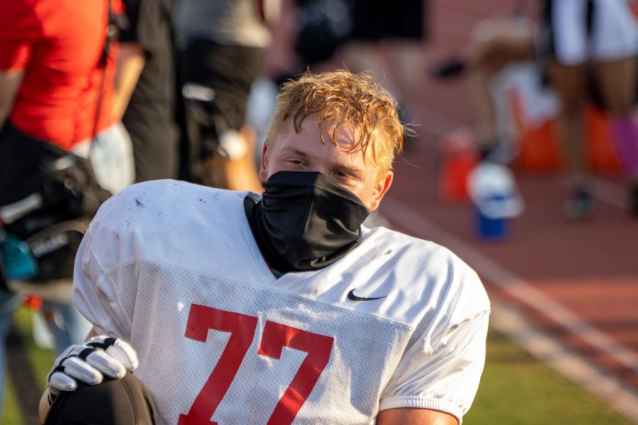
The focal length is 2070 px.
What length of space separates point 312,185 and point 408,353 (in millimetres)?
364

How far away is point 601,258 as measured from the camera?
13.1m

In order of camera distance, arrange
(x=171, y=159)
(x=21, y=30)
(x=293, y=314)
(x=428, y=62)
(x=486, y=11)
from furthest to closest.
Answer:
1. (x=486, y=11)
2. (x=428, y=62)
3. (x=171, y=159)
4. (x=21, y=30)
5. (x=293, y=314)

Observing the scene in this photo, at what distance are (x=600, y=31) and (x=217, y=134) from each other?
239 inches

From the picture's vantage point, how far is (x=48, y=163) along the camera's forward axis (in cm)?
586

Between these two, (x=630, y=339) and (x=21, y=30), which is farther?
(x=630, y=339)

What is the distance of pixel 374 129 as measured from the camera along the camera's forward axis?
4.09m

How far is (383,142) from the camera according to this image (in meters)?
4.14

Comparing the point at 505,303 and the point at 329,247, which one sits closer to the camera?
the point at 329,247

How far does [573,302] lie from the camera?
11.6 metres

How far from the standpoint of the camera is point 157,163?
23.2 ft

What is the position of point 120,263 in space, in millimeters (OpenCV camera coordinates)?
(-384, 99, 4004)

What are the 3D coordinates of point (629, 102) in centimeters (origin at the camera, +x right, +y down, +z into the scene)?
(211, -75, 1409)

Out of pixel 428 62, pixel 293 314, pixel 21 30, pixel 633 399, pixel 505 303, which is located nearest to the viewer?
pixel 293 314

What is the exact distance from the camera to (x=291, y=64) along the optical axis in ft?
86.7

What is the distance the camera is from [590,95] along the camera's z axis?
1442cm

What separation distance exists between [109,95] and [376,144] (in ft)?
7.67

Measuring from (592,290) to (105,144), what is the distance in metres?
6.08

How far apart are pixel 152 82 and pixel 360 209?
122 inches

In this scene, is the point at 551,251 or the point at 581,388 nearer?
the point at 581,388

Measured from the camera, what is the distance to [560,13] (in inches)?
546

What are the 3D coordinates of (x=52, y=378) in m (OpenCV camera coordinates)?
(-0.47, 0.29, 3.63)

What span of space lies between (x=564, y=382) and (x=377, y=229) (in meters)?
5.17
